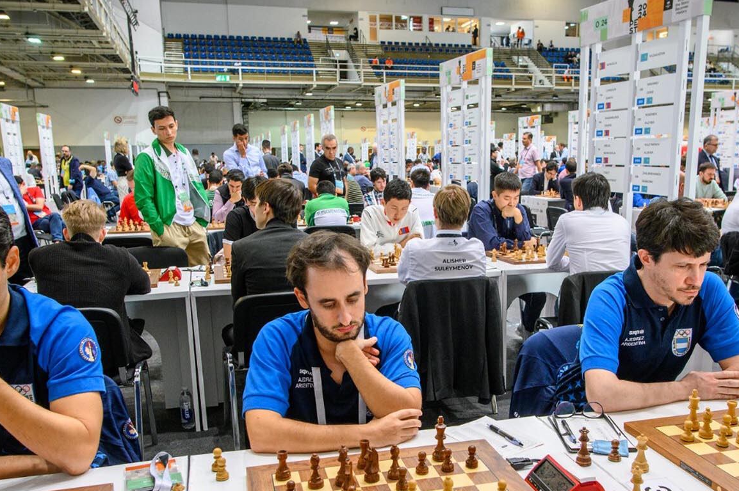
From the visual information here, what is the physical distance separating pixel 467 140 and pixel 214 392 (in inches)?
214

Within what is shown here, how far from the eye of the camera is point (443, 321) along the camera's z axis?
381cm

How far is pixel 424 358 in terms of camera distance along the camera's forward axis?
150 inches

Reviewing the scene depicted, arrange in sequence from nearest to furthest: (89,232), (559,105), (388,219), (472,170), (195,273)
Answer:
1. (89,232)
2. (195,273)
3. (388,219)
4. (472,170)
5. (559,105)

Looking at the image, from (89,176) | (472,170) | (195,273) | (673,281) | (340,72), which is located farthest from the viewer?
(340,72)

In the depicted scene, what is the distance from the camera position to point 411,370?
2.11 metres

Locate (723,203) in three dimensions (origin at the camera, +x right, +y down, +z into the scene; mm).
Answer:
(5187, -606, 9197)

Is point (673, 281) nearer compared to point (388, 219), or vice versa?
point (673, 281)

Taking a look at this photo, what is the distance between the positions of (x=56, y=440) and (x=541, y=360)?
1694mm

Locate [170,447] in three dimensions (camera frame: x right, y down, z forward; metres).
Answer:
(-1.24, 1.27, 4.05)

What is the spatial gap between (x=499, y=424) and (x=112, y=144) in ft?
70.1

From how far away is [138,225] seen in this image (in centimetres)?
782

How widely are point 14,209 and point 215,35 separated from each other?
19060 millimetres

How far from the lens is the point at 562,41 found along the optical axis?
1017 inches

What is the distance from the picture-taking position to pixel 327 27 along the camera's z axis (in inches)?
969

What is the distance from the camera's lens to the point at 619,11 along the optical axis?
5524 millimetres

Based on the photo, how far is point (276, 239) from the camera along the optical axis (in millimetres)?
3963

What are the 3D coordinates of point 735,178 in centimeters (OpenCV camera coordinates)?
(771, -141, 1325)

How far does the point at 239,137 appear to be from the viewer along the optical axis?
8.98 metres

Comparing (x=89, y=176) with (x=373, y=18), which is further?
(x=373, y=18)

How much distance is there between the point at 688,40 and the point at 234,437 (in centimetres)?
425

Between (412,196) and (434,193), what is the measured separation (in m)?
3.44

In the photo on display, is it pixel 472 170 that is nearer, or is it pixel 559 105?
pixel 472 170
